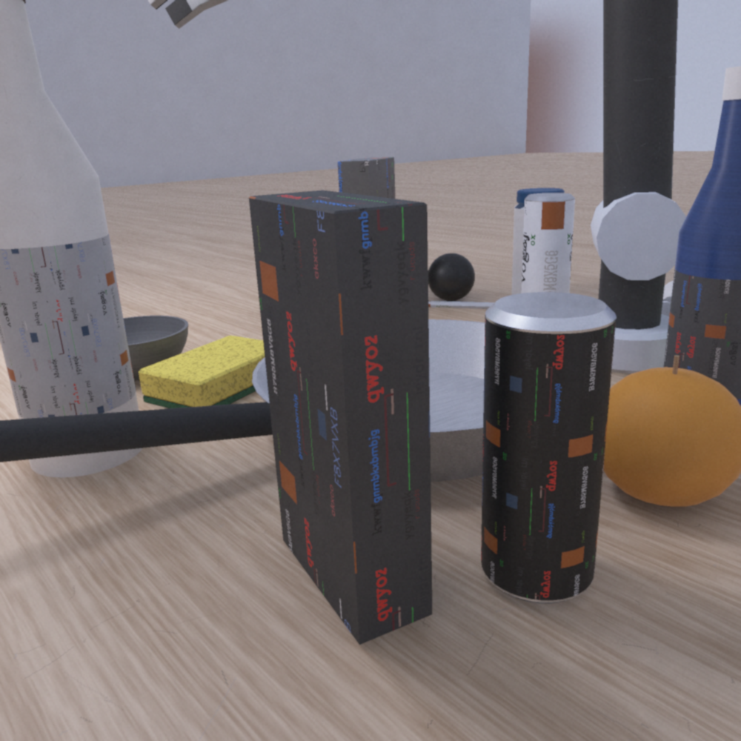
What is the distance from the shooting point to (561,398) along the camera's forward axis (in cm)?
26.3

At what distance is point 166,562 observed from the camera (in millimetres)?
342

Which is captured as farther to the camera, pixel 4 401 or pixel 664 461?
pixel 4 401

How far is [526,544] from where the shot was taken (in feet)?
0.946

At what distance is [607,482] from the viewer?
0.401 metres

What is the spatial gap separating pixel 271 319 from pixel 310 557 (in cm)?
11.6

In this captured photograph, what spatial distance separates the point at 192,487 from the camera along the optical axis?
1.363 ft

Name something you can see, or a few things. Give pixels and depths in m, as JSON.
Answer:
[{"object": "can", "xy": [544, 442], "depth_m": 0.270}]

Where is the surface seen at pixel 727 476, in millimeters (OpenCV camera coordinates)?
(184, 55, 342)

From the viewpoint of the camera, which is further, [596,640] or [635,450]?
[635,450]

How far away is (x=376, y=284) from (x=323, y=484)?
94 mm

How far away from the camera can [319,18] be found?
4.081m

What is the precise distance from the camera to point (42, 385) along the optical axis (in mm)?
414

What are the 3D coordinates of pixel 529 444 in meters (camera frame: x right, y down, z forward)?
(0.065, 0.030, 0.273)

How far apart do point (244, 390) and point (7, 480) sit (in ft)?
0.616

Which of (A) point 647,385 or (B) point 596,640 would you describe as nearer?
(B) point 596,640

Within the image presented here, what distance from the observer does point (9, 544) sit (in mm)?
365

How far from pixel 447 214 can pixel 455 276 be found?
965 millimetres
